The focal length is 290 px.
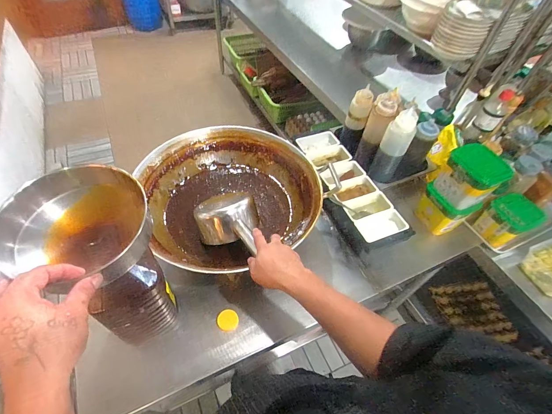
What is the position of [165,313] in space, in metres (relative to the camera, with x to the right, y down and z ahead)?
(-0.242, 0.233, 0.621)

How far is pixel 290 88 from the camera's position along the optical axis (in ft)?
6.912

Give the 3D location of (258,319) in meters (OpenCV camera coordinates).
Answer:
(-0.043, 0.280, 0.703)

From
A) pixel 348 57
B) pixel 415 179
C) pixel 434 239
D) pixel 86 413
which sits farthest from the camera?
pixel 348 57

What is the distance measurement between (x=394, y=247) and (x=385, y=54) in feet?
4.397

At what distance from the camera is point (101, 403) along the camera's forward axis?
1.944ft

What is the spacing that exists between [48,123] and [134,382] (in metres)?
2.296

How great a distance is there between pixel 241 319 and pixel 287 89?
181.1 cm

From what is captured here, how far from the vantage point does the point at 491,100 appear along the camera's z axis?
1056 millimetres

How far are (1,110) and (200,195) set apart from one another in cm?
163.9

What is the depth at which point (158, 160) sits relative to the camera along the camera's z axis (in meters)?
0.821

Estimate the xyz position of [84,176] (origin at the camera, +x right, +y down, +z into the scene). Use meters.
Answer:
(-0.280, -0.045, 0.425)

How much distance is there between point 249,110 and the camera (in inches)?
100.54

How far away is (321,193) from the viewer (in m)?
0.760

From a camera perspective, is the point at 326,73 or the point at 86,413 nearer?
the point at 86,413

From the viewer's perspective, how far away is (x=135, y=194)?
1.524 feet

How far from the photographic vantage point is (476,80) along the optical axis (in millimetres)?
1162

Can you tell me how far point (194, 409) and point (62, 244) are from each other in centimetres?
110.8

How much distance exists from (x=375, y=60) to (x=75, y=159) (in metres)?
2.076

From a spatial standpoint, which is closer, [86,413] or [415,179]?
[86,413]

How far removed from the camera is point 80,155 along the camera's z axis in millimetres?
2067

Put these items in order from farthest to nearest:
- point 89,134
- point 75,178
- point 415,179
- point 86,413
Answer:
point 89,134, point 415,179, point 86,413, point 75,178
